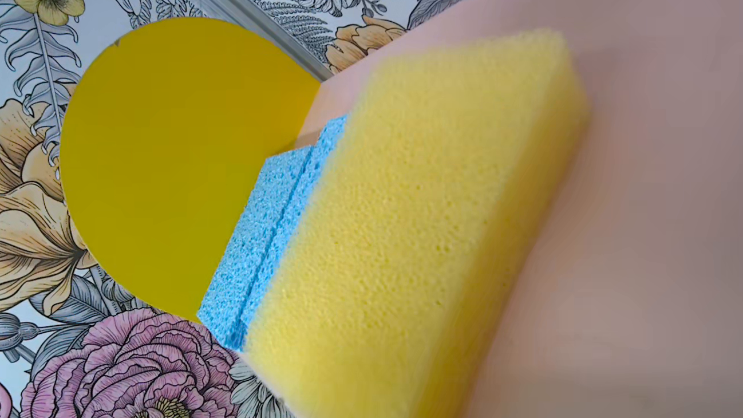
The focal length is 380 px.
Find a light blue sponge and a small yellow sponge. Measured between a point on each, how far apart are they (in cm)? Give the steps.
Light blue sponge: at (291, 171), depth ≈ 23.9 cm
Small yellow sponge: at (371, 331), depth ≈ 10.4 cm
Difference in the image plane ≈ 7.8 cm
Depth difference = 23.9 - 10.4 = 13.5 cm
Total distance = sqrt(difference in the image plane^2 + depth difference^2) = sqrt(7.8^2 + 13.5^2) = 15.6 cm
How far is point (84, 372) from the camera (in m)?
0.56
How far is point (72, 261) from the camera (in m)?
0.53
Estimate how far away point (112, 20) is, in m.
0.52
